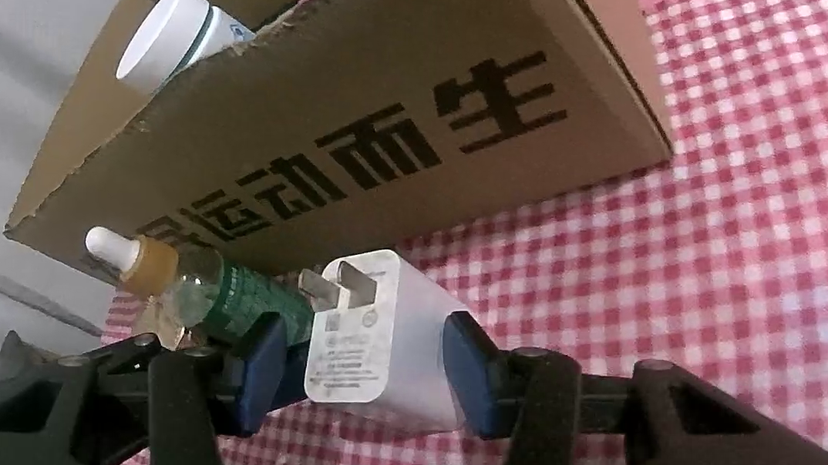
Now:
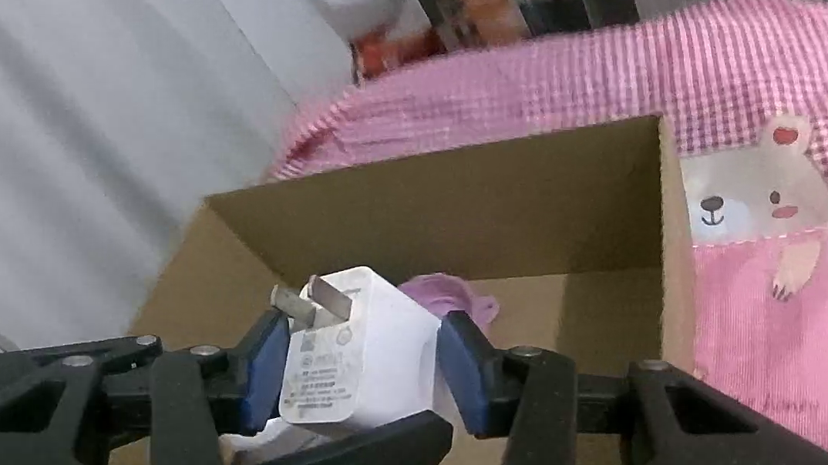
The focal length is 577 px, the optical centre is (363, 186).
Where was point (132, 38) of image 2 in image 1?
out of view
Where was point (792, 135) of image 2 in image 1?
out of view
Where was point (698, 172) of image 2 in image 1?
out of view
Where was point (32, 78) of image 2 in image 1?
[12, 52]
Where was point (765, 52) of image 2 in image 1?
out of view
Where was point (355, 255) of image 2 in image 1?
out of view
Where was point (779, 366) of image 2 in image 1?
out of view
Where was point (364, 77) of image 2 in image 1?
out of view
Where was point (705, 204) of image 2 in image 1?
out of view
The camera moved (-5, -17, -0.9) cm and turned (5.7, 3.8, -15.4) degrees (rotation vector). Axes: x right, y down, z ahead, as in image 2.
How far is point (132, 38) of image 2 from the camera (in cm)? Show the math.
Same point in image 1: out of view, so can't triangulate
Depth ≈ 129.3 cm
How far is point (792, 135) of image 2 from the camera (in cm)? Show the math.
Same point in image 1: out of view, so can't triangulate
Depth ≈ 29.9 cm
